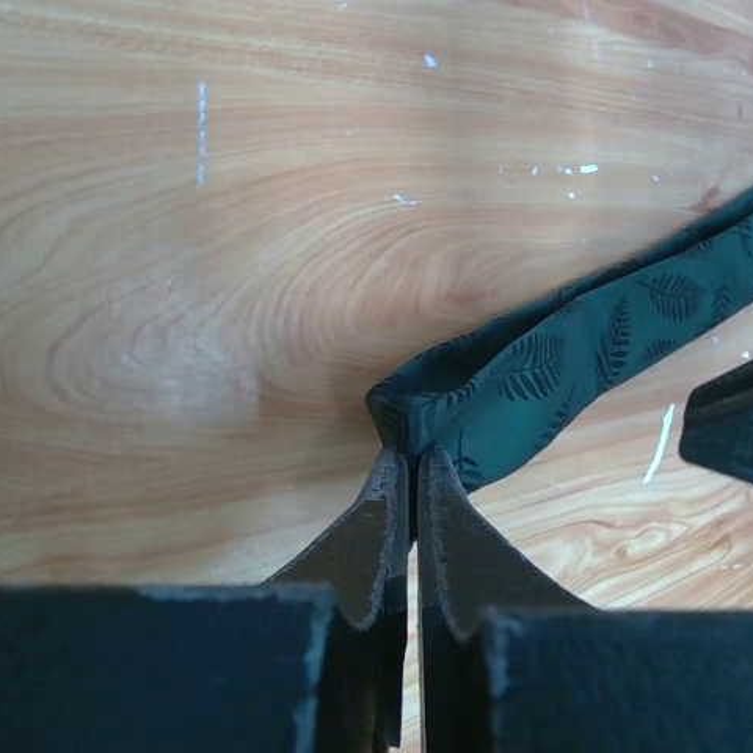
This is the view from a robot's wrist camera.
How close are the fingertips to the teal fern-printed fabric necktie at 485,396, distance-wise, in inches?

1.7

